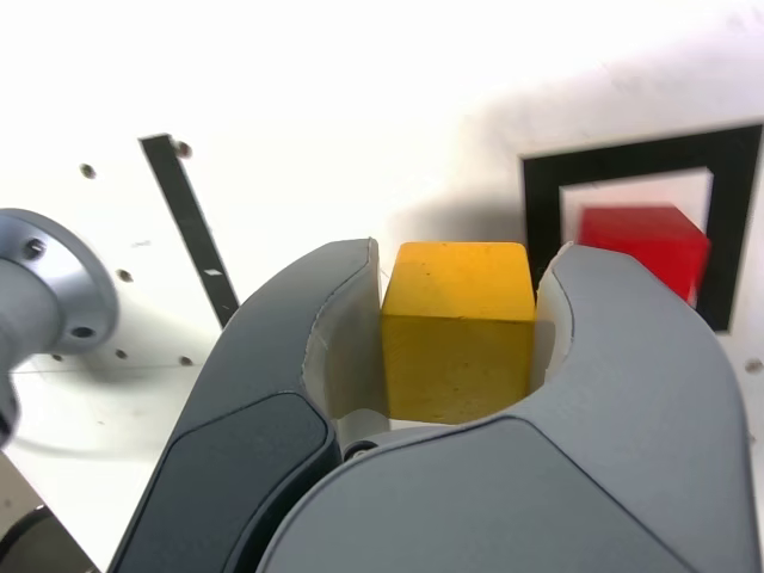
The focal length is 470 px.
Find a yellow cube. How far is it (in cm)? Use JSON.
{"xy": [460, 307], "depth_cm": 11.8}
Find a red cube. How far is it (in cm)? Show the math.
Position in the image: (657, 235)
Endpoints: (594, 207), (705, 266)
Span in pixels = √((705 − 594)² + (266 − 207)²) = 126 px
Physical span ≈ 5.3 cm
Distance = focal length × physical span ÷ span in pixels = 470 × 5.3 ÷ 126 = 19.8 cm
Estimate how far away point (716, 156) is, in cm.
19.9
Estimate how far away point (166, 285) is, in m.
0.291
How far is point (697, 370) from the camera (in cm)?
6.8
